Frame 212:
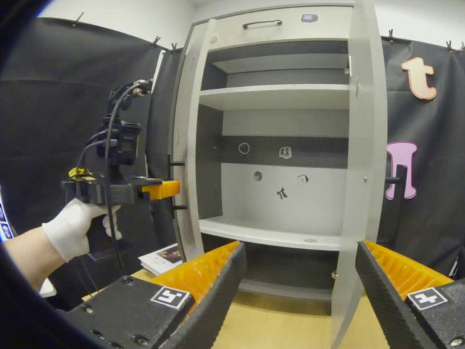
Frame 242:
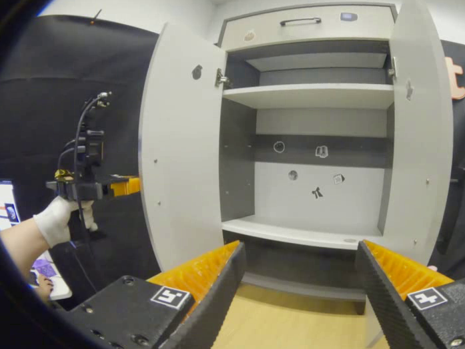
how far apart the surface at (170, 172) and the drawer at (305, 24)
About 556 millimetres apart.
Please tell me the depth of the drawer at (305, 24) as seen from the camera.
It's roughly 427 millimetres from the lens.
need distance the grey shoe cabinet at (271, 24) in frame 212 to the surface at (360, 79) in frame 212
383 millimetres or so.
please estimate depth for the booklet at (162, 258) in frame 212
798 millimetres from the camera.
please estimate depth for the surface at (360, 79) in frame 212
It's roughly 262 millimetres from the lens.
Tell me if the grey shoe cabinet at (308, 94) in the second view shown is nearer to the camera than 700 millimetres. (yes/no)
yes
